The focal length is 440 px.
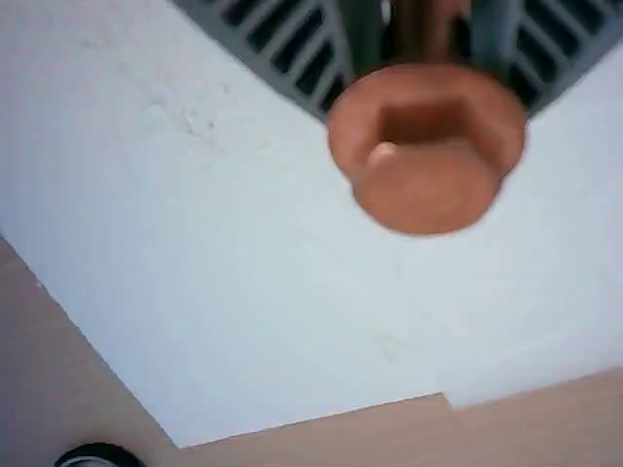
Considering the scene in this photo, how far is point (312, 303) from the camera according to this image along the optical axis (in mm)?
264

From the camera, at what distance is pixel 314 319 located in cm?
26.5

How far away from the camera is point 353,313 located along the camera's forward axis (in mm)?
266

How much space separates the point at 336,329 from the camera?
0.870 feet

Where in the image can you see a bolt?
(427, 146)

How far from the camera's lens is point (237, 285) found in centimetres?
26.0
